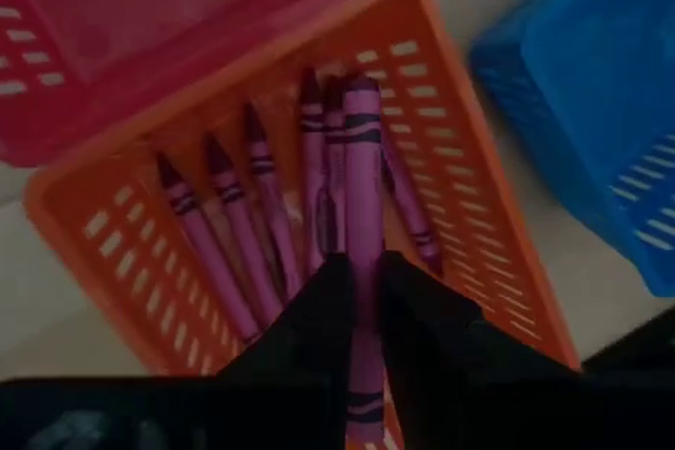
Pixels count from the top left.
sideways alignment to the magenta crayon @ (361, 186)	Left 0.3 cm
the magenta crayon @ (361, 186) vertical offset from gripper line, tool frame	Up 2.3 cm
